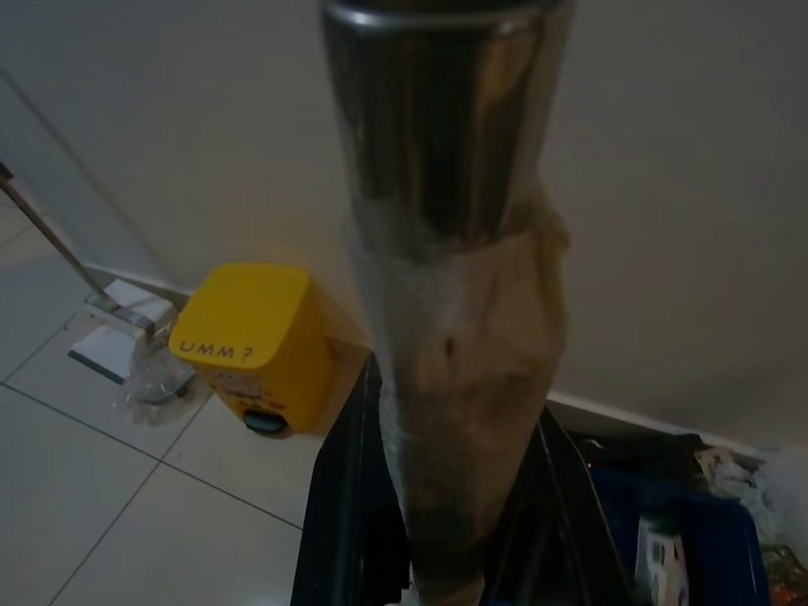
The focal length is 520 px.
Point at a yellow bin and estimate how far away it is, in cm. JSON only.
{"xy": [250, 356], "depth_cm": 88.7}
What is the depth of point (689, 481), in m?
0.83
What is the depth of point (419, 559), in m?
0.07
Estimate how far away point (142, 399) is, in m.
1.17
